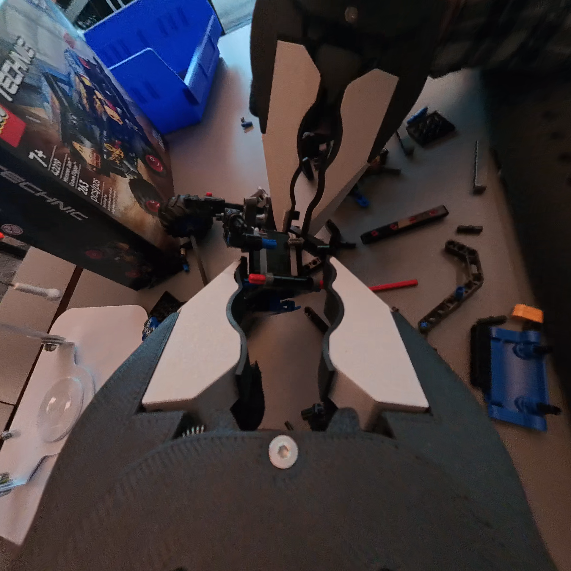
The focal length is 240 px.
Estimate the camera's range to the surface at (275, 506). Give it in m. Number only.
0.042
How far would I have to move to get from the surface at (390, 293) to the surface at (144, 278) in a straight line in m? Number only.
0.266
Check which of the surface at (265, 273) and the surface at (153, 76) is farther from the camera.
surface at (153, 76)
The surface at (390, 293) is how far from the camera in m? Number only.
0.196
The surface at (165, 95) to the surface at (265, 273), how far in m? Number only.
0.394
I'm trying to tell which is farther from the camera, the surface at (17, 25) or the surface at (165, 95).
surface at (165, 95)
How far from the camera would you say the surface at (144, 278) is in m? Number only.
0.281
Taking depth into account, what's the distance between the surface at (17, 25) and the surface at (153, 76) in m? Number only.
0.153
